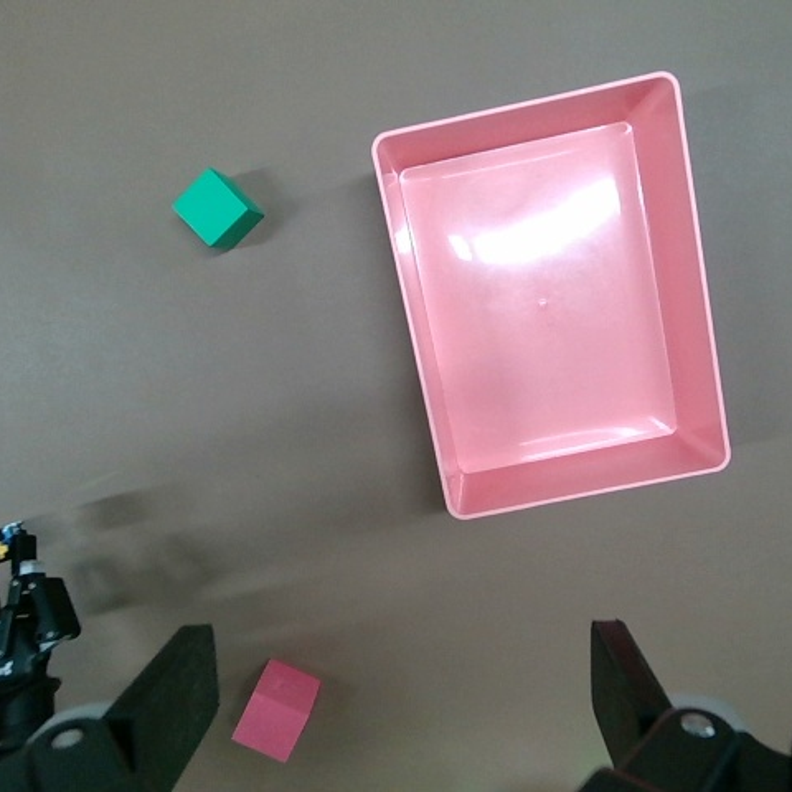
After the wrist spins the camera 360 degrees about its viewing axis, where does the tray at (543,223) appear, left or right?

right

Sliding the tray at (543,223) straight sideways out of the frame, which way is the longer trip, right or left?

left

